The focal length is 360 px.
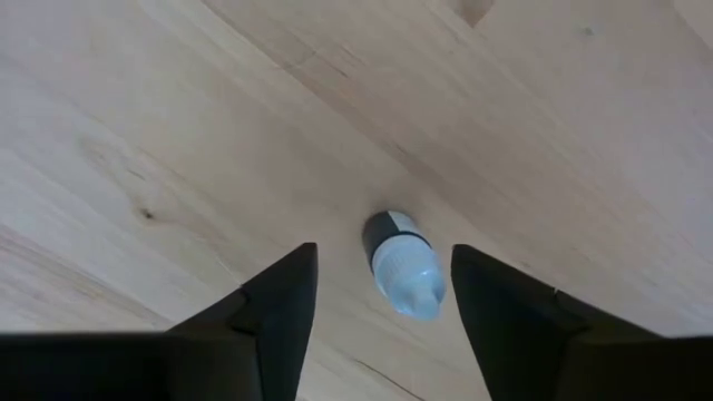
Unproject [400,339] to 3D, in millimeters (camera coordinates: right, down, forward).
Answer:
(17, 53, 138)

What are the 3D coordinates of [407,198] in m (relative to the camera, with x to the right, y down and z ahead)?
(0.018, 0.000, 0.124)

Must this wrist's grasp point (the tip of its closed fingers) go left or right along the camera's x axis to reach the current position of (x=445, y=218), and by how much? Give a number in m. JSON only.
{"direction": "right", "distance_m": 0.021}

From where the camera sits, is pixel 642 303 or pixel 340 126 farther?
pixel 642 303

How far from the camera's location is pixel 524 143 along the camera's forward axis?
0.401 ft

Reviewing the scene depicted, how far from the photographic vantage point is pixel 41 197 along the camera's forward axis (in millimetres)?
114

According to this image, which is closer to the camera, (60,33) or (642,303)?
(60,33)

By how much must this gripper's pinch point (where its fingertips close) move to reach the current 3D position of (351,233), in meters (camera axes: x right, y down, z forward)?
(-0.012, -0.007, 0.016)

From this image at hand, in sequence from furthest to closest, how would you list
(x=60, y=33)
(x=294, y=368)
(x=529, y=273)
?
(x=529, y=273)
(x=60, y=33)
(x=294, y=368)

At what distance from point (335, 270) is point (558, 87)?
97mm

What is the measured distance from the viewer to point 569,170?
0.126 metres

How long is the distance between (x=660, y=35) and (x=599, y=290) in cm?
9.2

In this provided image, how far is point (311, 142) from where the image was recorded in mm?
116

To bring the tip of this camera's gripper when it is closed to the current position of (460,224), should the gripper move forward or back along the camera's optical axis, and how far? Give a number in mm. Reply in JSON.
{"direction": "forward", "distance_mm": 19}

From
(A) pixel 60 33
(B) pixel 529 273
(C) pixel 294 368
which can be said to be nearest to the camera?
(C) pixel 294 368

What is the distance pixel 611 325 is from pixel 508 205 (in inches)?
2.76

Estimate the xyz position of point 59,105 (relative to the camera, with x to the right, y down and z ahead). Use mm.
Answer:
(-89, -28, 108)

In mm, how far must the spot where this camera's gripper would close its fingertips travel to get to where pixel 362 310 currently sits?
34

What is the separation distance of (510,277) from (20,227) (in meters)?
0.148

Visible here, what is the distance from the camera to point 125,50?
0.106 meters

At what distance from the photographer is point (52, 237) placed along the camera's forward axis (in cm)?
11.8

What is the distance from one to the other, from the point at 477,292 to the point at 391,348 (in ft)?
0.206

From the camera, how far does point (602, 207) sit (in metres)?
0.131

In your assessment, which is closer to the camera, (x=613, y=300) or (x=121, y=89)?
(x=121, y=89)

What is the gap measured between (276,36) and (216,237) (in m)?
0.067

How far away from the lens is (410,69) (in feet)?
0.372

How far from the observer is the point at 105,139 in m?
0.111
